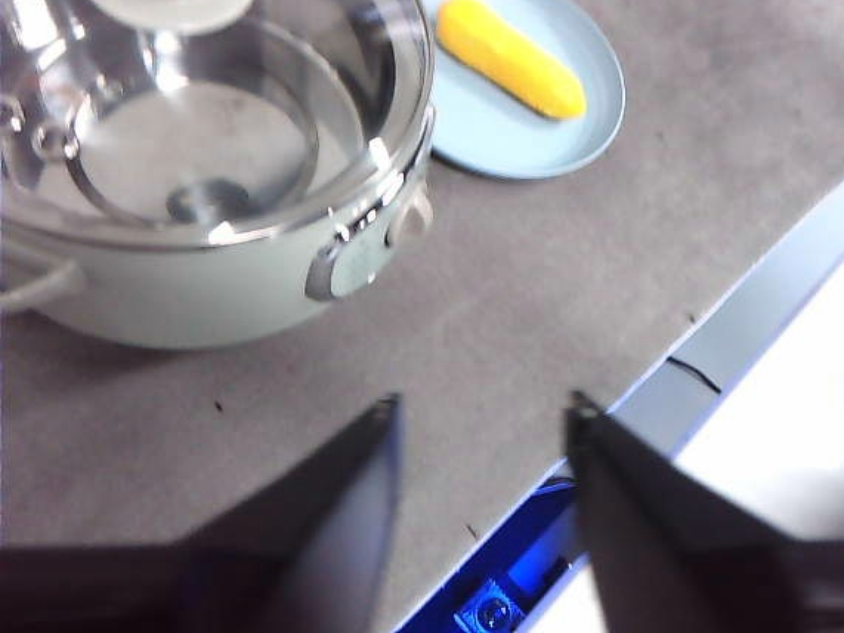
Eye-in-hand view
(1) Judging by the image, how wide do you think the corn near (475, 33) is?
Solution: 1.6 inches
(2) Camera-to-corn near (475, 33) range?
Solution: 19.4 inches
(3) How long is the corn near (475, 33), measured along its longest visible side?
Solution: 5.1 inches
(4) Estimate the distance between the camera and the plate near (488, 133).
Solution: 19.6 inches
